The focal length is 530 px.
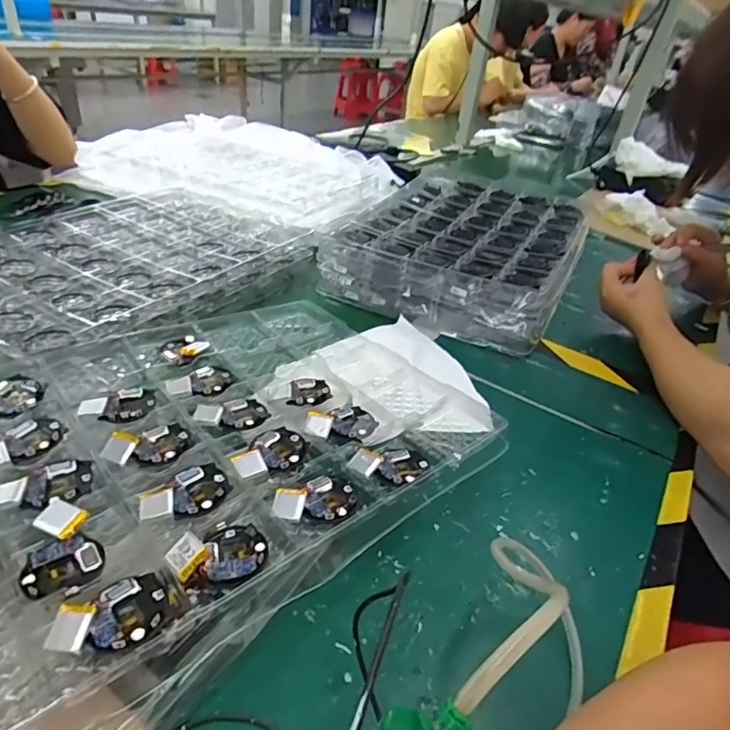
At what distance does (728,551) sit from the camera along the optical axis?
665mm

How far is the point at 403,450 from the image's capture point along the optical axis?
421mm

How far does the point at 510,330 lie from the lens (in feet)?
2.070

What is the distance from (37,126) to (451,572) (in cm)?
98.4

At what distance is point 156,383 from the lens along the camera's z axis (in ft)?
1.487

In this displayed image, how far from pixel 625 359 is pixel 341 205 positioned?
0.543 metres

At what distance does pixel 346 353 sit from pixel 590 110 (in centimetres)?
173.4

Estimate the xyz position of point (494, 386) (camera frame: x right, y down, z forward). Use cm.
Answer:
(14.4, 2.4, 58.5)

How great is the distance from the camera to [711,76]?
0.598 m

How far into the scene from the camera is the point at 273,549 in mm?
332

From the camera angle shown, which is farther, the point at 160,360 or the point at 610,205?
the point at 610,205

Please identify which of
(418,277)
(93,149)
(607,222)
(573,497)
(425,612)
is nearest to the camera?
(425,612)

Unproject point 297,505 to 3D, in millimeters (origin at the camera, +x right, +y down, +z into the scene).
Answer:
(-45, 95, 353)

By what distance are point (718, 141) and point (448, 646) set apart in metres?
0.619

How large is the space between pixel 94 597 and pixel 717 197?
1815 mm

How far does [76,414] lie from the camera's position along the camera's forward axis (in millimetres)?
412

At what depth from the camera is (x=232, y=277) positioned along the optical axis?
26.61 inches

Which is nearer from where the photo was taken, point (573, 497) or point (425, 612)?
point (425, 612)

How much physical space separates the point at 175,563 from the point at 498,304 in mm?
458

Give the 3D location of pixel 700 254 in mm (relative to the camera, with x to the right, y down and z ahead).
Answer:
(460, -151, 720)

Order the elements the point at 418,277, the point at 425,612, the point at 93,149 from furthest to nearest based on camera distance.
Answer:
1. the point at 93,149
2. the point at 418,277
3. the point at 425,612

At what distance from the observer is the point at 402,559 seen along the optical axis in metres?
0.387

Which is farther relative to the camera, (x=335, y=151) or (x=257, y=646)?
(x=335, y=151)
